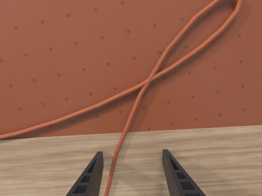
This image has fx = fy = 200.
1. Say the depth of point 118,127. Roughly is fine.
14 cm
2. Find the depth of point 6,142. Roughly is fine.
14 cm
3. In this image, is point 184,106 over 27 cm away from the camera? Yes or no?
no
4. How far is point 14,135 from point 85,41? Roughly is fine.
8 cm
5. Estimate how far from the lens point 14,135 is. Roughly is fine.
14 cm
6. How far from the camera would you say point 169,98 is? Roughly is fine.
14 cm
